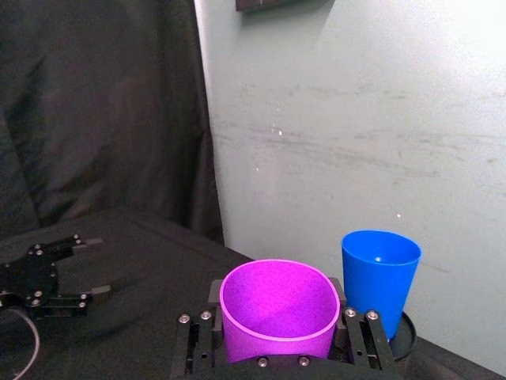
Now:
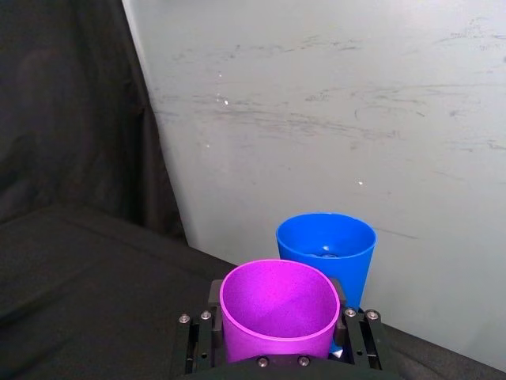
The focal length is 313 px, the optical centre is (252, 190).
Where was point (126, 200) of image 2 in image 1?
[178, 210]
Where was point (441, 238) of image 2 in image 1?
[474, 274]
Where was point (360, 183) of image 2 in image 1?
[399, 215]
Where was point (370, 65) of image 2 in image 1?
[416, 113]
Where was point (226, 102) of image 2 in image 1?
[280, 132]
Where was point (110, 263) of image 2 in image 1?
[174, 259]
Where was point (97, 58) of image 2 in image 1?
[173, 85]
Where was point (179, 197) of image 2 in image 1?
[222, 213]
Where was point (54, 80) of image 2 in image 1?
[138, 101]
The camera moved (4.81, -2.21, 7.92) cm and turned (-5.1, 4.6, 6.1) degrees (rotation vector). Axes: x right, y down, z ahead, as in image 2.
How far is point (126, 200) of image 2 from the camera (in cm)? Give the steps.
Match in image 1: (178, 210)
Lens distortion: small
Corrected for the turn = (178, 210) rotated by (5.1, -4.6, -6.1) degrees = (152, 192)
Parallax in x = 152 - 126 = 26 px
Pixels from centre = 152 - 252 = -100 px
Depth = (focal length * move right - pixels from centre * move ahead) / parallax = (313 * 4.81 - (-100) * 7.92) / 26 = (1505.53 - (-792)) / 26 = 2297.53 / 26 = 88.4 cm
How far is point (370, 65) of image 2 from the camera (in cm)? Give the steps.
Match in image 1: (416, 113)
Lens distortion: small
Corrected for the turn = (416, 113) rotated by (5.1, -4.6, -6.1) degrees = (379, 70)
Parallax in x = 379 - 370 = 9 px, too small to triangulate
Depth ≈ 49.9 cm
